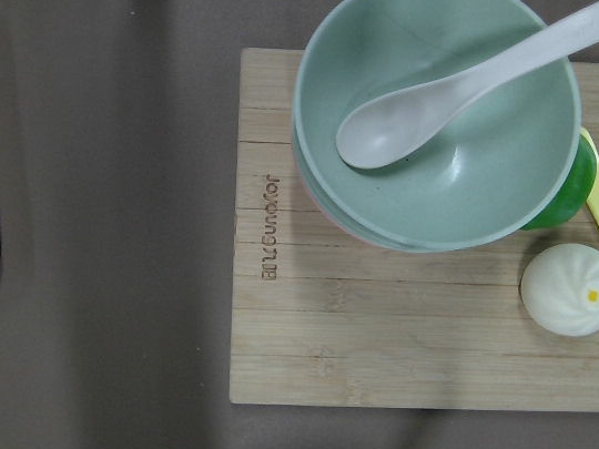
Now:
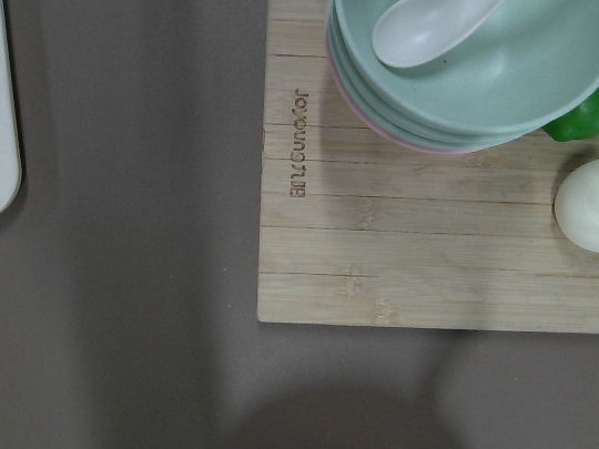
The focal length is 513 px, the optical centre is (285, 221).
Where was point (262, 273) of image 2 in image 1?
[234, 355]
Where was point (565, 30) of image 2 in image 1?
[521, 136]
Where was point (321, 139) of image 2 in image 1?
[292, 223]
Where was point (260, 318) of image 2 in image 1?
[232, 400]
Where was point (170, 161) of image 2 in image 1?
[144, 243]
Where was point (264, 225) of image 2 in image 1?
[236, 308]
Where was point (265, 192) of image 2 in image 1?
[237, 275]
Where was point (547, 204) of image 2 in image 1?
[513, 285]
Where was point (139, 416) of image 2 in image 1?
out of view
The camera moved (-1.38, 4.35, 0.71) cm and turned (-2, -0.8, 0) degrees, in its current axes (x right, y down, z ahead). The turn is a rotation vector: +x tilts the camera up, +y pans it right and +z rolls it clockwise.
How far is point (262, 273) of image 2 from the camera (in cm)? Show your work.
Same point in image 1: (234, 355)
Lens distortion: small
With the camera's turn undone = (234, 355) rotated by (2, 0.8, 0) degrees = (242, 336)
Disparity in y = 336 - 273 = 63 px
Pixels from centre = 336 - 221 = 115 px
Depth = (focal length * move down - pixels from centre * move ahead) / disparity = (513 * 4.35 - 115 * 0.71) / 63 = (2231.55 - 81.65) / 63 = 2149.9 / 63 = 34.1 cm
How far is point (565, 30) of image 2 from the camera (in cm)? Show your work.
Same point in image 1: (521, 136)
Lens distortion: small
With the camera's turn undone = (521, 136) rotated by (2, 0.8, 0) degrees = (531, 117)
Disparity in y = 117 - 30 = 87 px
Pixels from centre = 117 - 221 = -104 px
Depth = (focal length * move down - pixels from centre * move ahead) / disparity = (513 * 4.35 - (-104) * 0.71) / 87 = (2231.55 - (-73.84)) / 87 = 2305.39 / 87 = 26.5 cm
